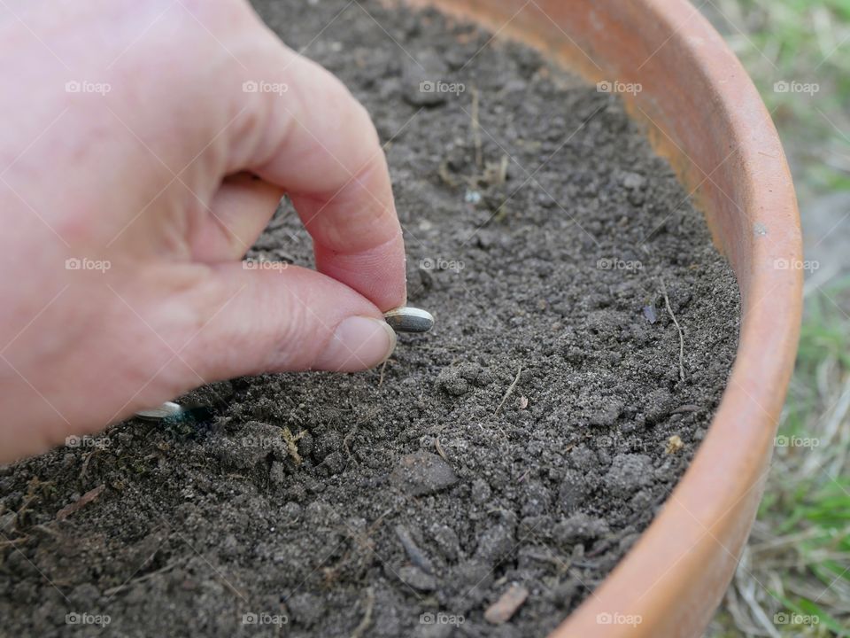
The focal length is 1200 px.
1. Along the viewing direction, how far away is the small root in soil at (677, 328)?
25.7 cm.
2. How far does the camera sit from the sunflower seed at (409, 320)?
26.3 cm.
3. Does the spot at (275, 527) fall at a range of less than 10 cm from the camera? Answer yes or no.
No.
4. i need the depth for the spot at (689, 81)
28.0 cm.
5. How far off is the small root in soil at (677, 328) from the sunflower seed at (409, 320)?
5.8 cm.
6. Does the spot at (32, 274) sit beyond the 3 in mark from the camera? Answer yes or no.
Yes.
